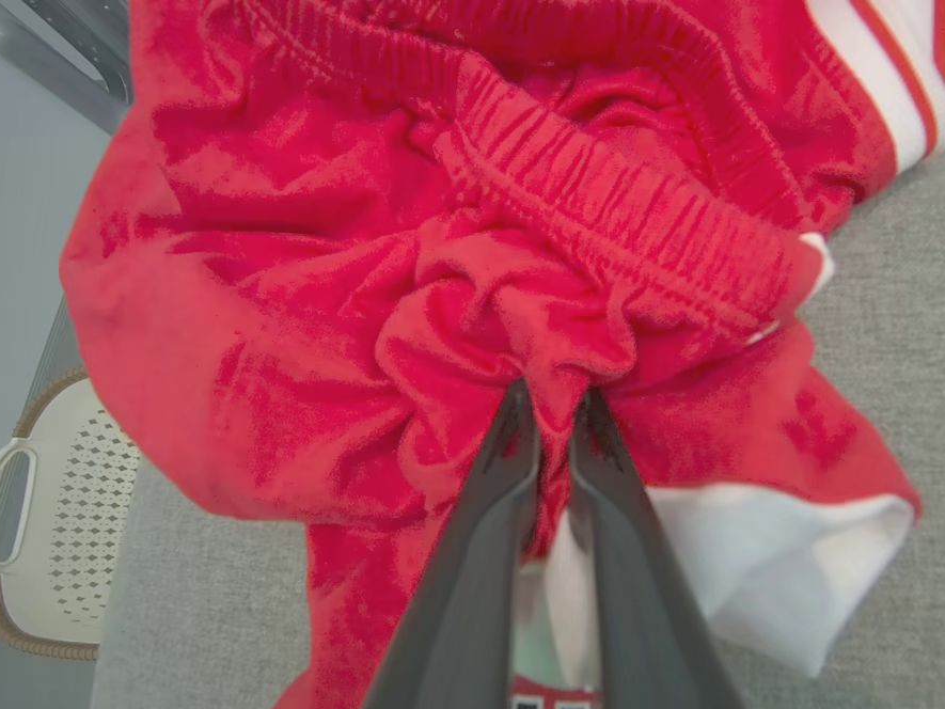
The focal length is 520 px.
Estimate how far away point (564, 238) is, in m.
0.102
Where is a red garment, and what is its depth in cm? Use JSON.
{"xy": [435, 199], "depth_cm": 14.0}
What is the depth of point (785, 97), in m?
0.122
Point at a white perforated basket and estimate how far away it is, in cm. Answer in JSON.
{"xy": [46, 585], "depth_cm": 42.2}
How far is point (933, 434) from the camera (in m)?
0.113
